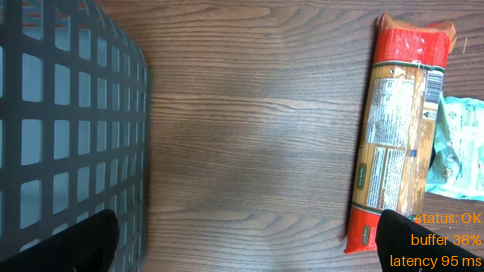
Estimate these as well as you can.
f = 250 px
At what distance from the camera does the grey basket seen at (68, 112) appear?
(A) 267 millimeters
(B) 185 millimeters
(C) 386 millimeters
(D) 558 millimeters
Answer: (B) 185 millimeters
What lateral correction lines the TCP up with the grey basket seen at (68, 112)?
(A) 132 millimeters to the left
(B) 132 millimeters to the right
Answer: (A) 132 millimeters to the left
